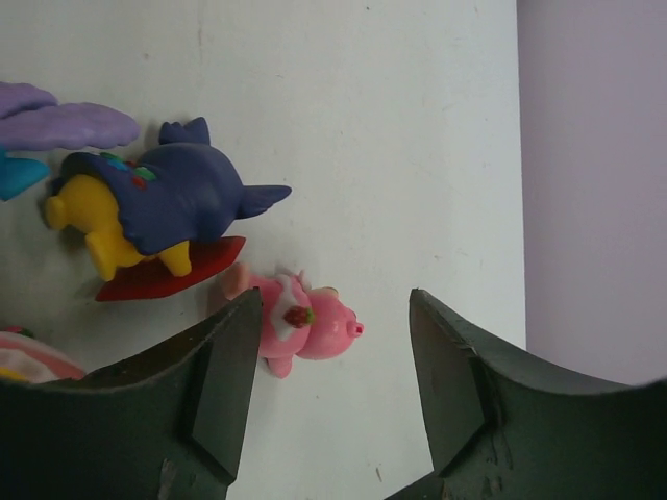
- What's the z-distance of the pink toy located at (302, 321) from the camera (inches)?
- 6.2 in
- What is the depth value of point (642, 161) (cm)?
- 55.3 cm
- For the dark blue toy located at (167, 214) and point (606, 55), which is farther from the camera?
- point (606, 55)
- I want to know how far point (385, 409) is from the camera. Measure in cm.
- 26.0 cm
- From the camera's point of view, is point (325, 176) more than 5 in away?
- yes
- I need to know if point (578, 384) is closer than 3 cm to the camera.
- no
